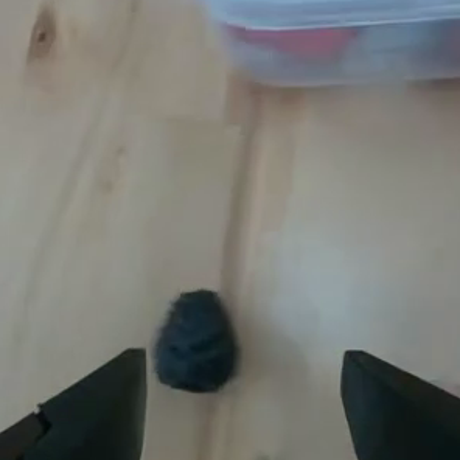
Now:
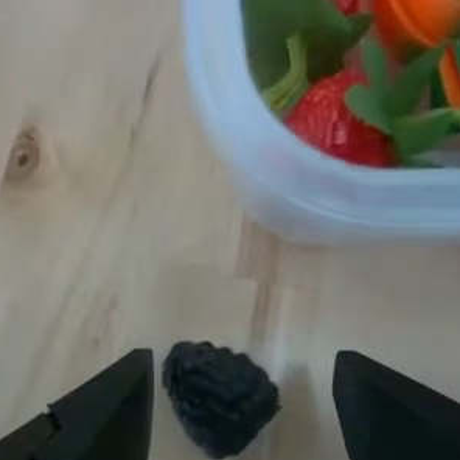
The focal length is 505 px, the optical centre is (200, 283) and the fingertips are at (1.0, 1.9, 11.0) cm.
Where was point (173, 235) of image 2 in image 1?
[168, 92]
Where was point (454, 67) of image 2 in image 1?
out of view
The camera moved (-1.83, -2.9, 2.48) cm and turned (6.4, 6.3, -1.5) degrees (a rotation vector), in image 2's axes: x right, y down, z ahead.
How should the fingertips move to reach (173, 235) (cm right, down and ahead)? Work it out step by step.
Match in image 1: (168, 92)
Lens distortion: small
Without the rotation = (168, 92) rotated by (-6.4, -6.3, 1.5) degrees = (118, 151)
Parallax in y = 151 − 235 = -84 px
Pixels from centre = 151 − 283 = -132 px
Depth = (focal length × move down − pixels from centre × move ahead) ÷ parallax = (505 × (-2.9) − (-132) × 2.48) ÷ (-84) = (-1464.5 − (-327.36)) ÷ (-84) = -1137.14 ÷ (-84) = 13.5 cm
Right of the camera = (x − centre x) × depth ÷ focal length = (173 − 200) × 13.5 ÷ 505 = -0.7 cm
Down from the camera = (y − centre y) × depth ÷ focal length = (235 − 283) × 13.5 ÷ 505 = -1.3 cm
From the fingertips = (right, down, depth) − fingertips = (-0.7, -1.3, 13.5) − (1.0, 1.9, 11.0) = (-1.7, -3.2, 2.5) cm
Between the fingers? no
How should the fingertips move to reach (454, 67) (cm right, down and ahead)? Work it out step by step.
Match in image 1: out of view, so can't triangulate
Estimated depth ≈ 11.7 cm
Right of the camera = (x − centre x) × depth ÷ focal length = (454 − 200) × 11.7 ÷ 505 = 5.9 cm
Down from the camera = (y − centre y) × depth ÷ focal length = (67 − 283) × 11.7 ÷ 505 = -5.0 cm
From the fingertips = (right, down, depth) − fingertips = (5.9, -5.0, 11.7) − (1.0, 1.9, 11.0) = (4.9, -6.9, 0.7) cm
Between the fingers? no
